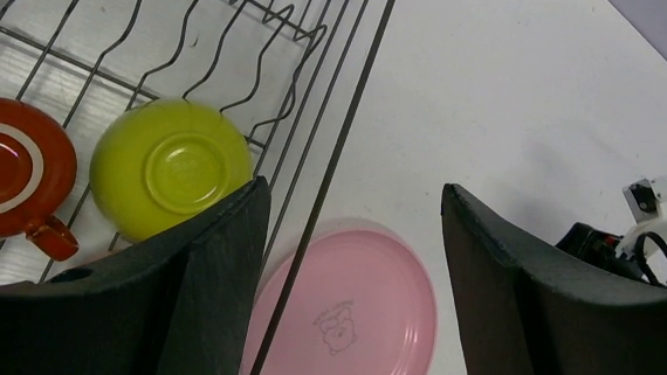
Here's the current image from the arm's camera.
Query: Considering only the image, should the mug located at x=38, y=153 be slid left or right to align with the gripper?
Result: right
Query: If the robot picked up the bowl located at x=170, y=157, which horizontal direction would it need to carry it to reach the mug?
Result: left
